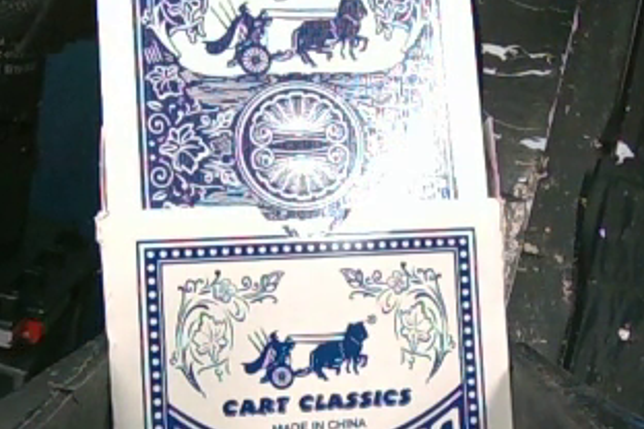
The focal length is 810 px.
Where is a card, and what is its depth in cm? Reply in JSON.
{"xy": [290, 64], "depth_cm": 13.5}
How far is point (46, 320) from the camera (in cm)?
27.9
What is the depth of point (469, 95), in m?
0.139
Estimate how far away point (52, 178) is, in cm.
40.1
